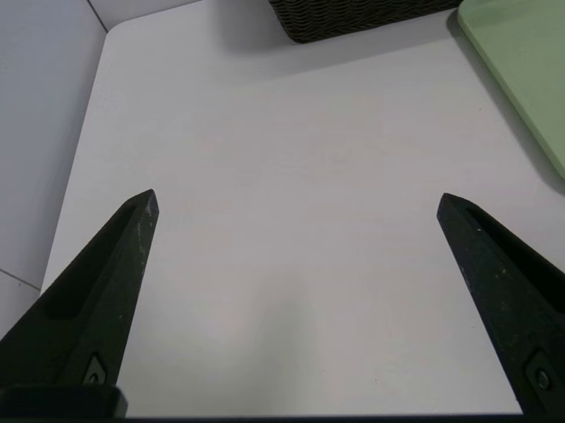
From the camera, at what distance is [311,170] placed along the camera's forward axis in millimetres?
334

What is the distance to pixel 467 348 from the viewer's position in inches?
9.36

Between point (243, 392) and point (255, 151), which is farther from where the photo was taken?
point (255, 151)

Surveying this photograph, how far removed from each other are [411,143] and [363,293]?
14.3 centimetres

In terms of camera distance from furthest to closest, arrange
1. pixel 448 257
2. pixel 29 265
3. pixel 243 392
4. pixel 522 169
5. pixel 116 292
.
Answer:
pixel 29 265 > pixel 522 169 > pixel 448 257 > pixel 243 392 > pixel 116 292

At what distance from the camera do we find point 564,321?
0.07 m

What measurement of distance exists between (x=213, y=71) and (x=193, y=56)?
48 millimetres

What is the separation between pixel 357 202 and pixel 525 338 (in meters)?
0.23

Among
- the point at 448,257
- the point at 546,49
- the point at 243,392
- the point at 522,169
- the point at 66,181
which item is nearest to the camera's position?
the point at 243,392

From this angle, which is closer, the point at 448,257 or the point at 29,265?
the point at 448,257

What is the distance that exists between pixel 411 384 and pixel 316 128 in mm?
228

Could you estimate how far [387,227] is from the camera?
29.1cm

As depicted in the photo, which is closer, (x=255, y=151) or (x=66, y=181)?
(x=255, y=151)

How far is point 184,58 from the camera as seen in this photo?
464 millimetres

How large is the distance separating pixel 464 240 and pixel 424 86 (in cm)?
29.6

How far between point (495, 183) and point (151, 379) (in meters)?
0.29

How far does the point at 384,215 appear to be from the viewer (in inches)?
11.74

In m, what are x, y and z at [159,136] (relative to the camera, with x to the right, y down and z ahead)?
(-0.130, -0.080, 0.395)

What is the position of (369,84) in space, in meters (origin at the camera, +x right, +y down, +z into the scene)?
(0.086, -0.125, 0.379)

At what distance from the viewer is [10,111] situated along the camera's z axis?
342 millimetres

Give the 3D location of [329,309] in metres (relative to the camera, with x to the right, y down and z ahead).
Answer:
(0.033, 0.068, 0.266)

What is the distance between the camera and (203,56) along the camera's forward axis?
458 mm

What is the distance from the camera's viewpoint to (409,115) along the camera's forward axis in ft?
1.14
